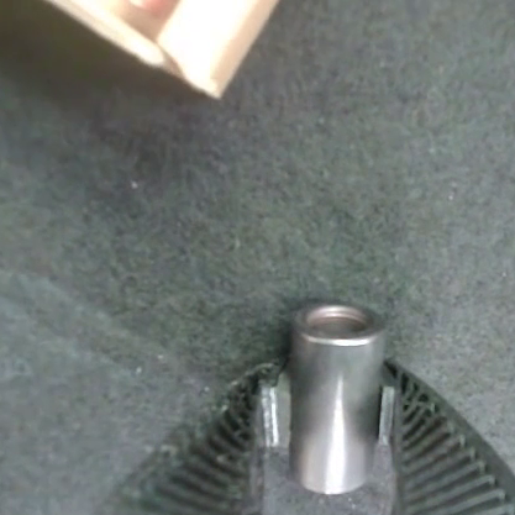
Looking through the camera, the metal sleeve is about 0.108 meters away.
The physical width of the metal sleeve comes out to 0.018 meters.
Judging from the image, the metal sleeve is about 0.039 meters long.
